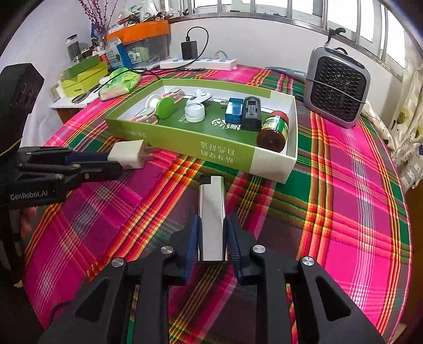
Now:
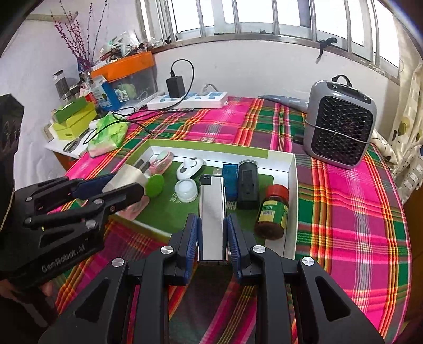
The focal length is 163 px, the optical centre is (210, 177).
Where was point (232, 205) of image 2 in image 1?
[236, 127]
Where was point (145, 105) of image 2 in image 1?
[158, 65]
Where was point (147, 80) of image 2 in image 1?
[160, 46]
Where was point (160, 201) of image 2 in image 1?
[167, 122]
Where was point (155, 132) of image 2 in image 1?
hidden
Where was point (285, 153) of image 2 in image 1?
[286, 95]
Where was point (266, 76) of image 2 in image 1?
[275, 53]
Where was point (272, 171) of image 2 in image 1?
hidden
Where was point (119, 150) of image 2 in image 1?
[130, 94]
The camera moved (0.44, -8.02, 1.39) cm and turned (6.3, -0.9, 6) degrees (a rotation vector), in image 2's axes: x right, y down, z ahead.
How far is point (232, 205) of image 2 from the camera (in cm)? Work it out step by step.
Same point in image 1: (236, 127)
Lens distortion: small
Without the rotation = (236, 127) rotated by (-6.3, 0.9, -6) degrees = (234, 143)
Shift in y = 143 − 205 = -62 px
Pixels from centre = 143 − 177 = -34 px
Depth = (focal length × move down − pixels from centre × move ahead) ÷ shift = (163 × (-8.02) − (-34) × 1.39) ÷ (-62) = (-1307.26 − (-47.26)) ÷ (-62) = -1260 ÷ (-62) = 20.3 cm
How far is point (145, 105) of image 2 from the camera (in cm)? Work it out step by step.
Same point in image 1: (158, 65)
Lens distortion: too large to triangulate
Estimated depth ≈ 53.2 cm
